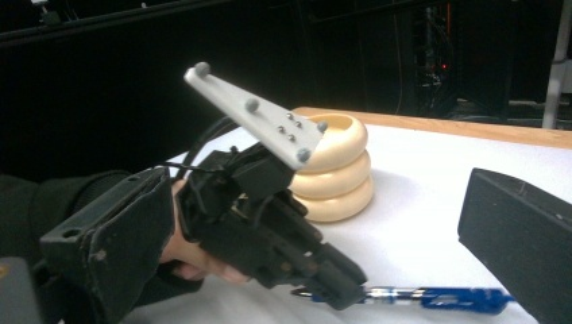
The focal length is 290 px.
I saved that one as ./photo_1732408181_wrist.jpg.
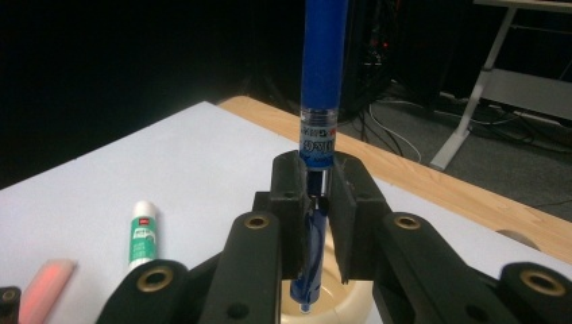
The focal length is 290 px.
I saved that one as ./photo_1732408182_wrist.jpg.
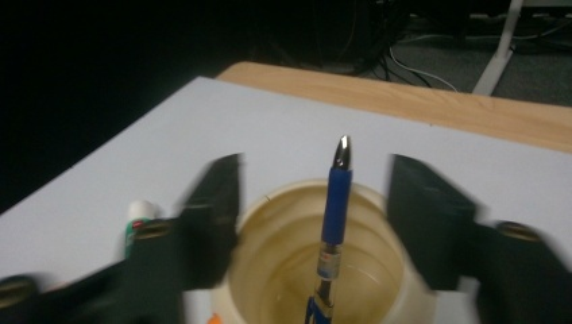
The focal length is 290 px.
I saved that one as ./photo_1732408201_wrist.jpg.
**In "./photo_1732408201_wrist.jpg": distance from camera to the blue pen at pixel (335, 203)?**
I'd estimate 11.8 centimeters.

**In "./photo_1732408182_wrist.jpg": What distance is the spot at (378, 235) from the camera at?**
About 7.1 centimeters.

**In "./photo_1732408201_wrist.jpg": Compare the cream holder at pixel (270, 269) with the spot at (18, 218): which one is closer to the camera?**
Pretty sure it's the cream holder at pixel (270, 269).

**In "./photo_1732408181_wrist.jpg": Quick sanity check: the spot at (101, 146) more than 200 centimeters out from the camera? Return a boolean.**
false

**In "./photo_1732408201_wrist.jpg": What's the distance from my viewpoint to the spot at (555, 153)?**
It's about 25.3 centimeters away.

